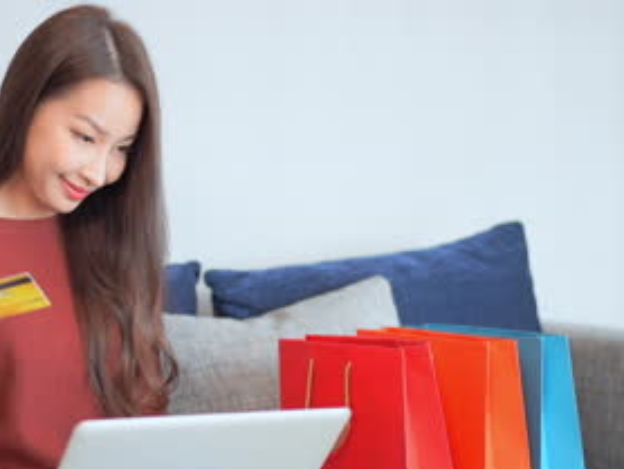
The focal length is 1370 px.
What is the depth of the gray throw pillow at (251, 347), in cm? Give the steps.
Edge pixels: (178, 364), (399, 323)
Physical span ~ 32.6 cm
Span in pixels = sqrt((399 - 178)**2 + (364 - 323)**2) = 225 px
Depth = focal length * physical span / span in pixels = 1370 * 32.6 / 225 = 198.5 cm
